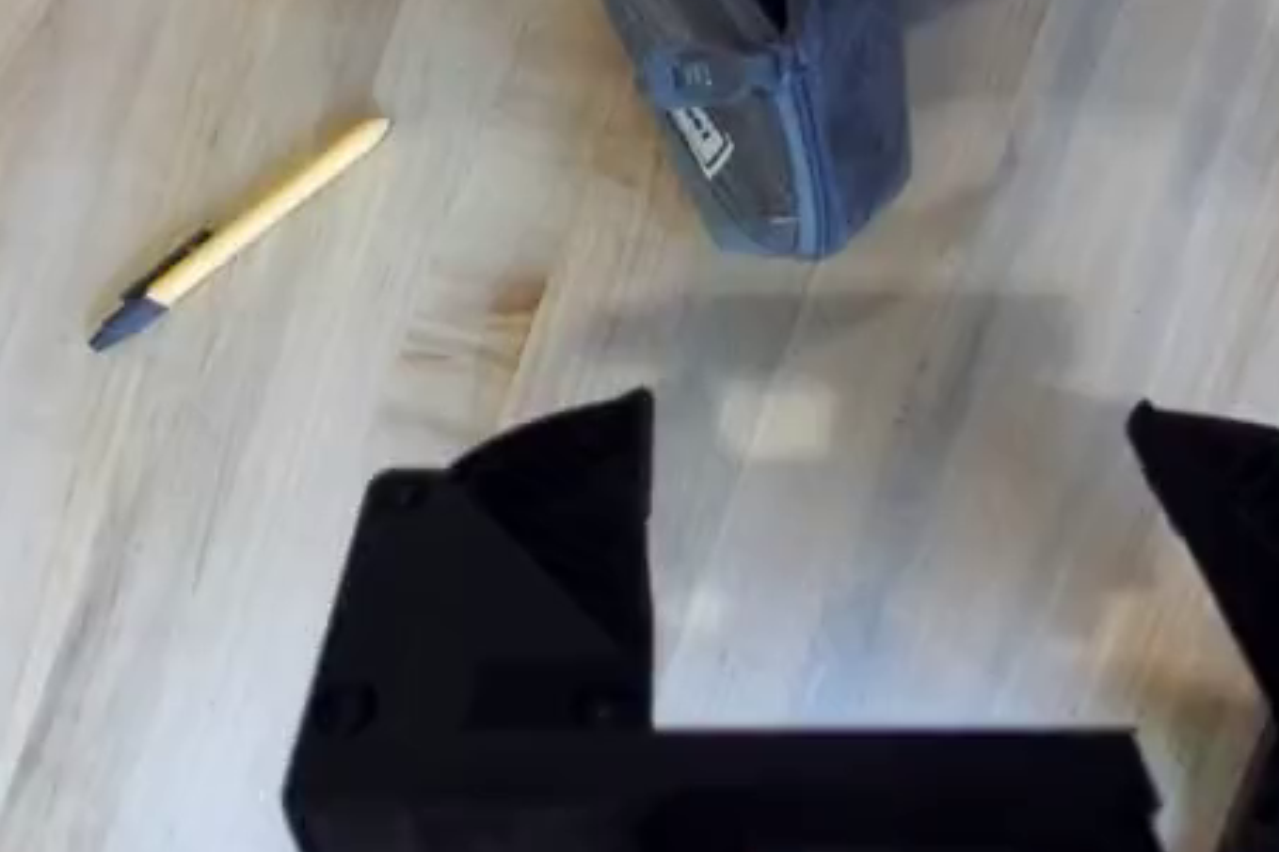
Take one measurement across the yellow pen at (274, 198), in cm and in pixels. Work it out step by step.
Physical size: about 14.5 cm
Opposite edges: (91, 344), (376, 118)
Size in pixels = sqrt((376 - 91)^2 + (344 - 118)^2) = 364 px
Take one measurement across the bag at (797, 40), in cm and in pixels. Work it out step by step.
Physical size: about 8.4 cm
Opposite edges: (639, 66), (898, 25)
Size in pixels = sqrt((898 - 639)^2 + (66 - 25)^2) = 262 px
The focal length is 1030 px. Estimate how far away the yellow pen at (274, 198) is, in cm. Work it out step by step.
Distance from the camera = focal length * physical size / size in pixels = 1030 * 14.5 / 364 = 41.0 cm
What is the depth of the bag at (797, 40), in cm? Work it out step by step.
Distance from the camera = focal length * physical size / size in pixels = 1030 * 8.4 / 262 = 33.0 cm
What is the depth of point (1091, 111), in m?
0.37
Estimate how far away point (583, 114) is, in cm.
38.9
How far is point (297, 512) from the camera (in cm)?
39.9
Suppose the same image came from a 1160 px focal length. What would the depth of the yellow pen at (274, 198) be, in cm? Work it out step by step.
Distance from the camera = focal length * physical size / size in pixels = 1160 * 14.5 / 364 = 46.2 cm
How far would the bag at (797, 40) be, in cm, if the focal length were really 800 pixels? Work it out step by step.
Distance from the camera = focal length * physical size / size in pixels = 800 * 8.4 / 262 = 25.6 cm
